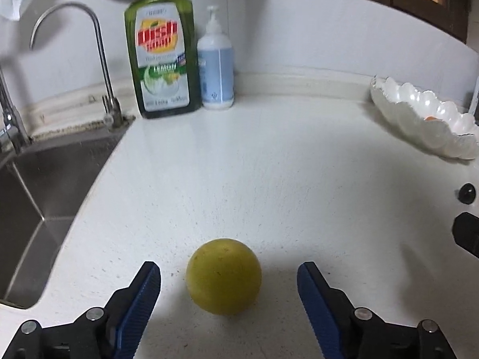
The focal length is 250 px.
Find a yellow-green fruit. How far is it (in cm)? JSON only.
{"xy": [223, 269], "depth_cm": 13.2}
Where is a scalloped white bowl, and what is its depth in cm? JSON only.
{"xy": [411, 108], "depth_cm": 27.6}
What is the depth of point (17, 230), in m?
0.418
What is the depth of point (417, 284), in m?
0.151
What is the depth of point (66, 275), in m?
0.171
